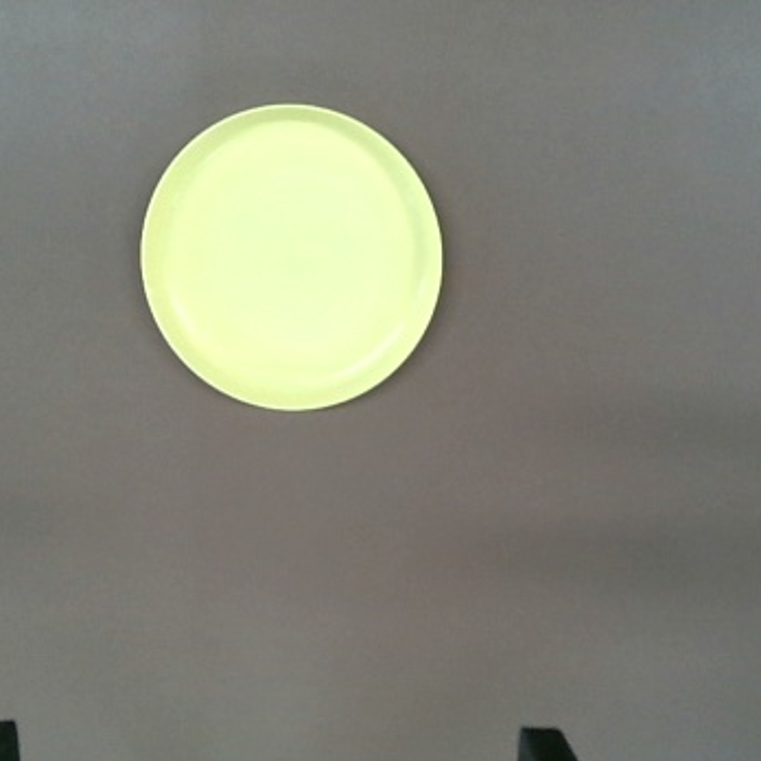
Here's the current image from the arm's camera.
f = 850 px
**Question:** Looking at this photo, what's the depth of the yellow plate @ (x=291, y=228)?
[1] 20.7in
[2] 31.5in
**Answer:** 1

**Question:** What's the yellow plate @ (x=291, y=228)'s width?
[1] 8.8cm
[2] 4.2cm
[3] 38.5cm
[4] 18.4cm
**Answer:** 4

